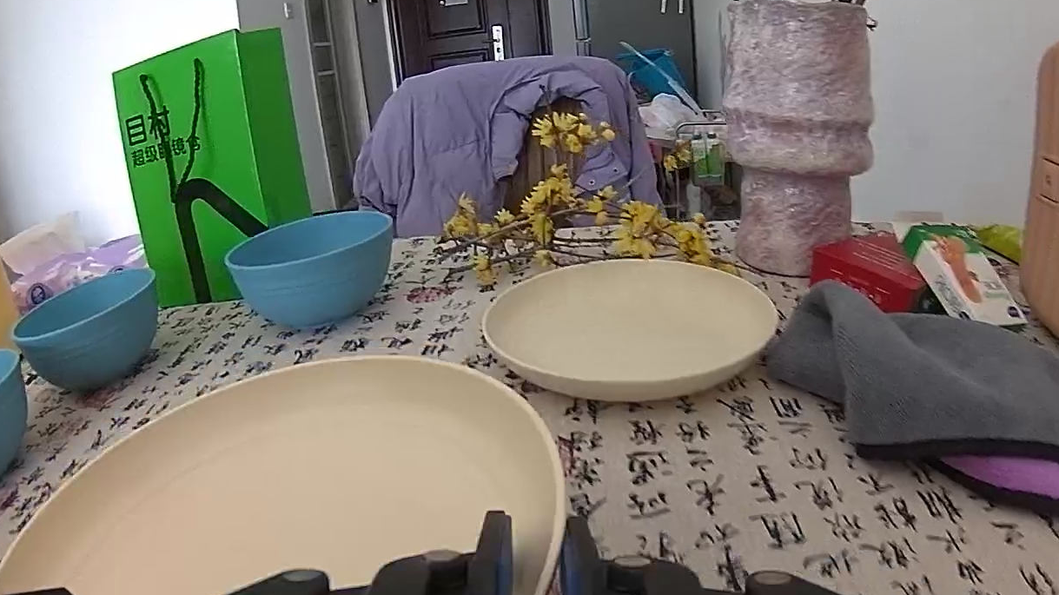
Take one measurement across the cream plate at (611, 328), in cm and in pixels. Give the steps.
Actual size ≈ 19.4 cm
Edges: (484, 330), (775, 330)
Size in pixels = 775 − 484 = 291 px
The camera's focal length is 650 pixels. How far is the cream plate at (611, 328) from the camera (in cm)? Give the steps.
Depth = focal length × actual size ÷ size in pixels = 650 × 19.4 ÷ 291 = 43.3 cm
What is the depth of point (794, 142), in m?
0.469
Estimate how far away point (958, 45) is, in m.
0.691
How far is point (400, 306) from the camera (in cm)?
54.5
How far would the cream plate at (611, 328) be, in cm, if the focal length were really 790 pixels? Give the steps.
Depth = focal length × actual size ÷ size in pixels = 790 × 19.4 ÷ 291 = 52.7 cm
